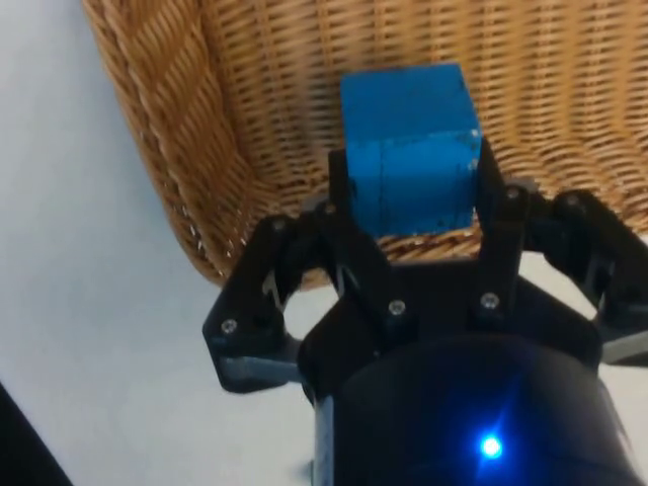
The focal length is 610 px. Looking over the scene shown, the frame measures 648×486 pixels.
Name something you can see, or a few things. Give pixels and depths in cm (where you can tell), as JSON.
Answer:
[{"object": "blue block", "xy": [409, 147]}, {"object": "basket", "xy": [193, 122], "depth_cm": 27.4}]

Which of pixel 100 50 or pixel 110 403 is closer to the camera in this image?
pixel 100 50

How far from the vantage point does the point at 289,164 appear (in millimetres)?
325

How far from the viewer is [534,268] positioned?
0.405m

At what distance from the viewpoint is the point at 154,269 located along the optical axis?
0.386 meters

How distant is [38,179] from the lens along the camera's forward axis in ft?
1.114

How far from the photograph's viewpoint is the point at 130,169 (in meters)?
0.338

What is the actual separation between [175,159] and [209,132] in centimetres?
3.3

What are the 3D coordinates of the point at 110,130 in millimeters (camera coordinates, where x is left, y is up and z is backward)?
(112, 64, -322)

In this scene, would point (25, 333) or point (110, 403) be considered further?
point (110, 403)

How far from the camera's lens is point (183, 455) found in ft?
1.701

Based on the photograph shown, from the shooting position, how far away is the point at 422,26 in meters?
0.283

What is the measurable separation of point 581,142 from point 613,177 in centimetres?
2.6

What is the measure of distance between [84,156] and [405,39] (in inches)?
7.01

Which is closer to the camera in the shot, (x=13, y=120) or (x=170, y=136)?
(x=170, y=136)

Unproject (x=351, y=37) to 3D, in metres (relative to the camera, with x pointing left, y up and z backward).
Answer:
(-0.012, 0.099, -0.284)

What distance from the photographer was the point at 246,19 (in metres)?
0.275

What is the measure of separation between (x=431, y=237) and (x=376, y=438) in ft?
0.679
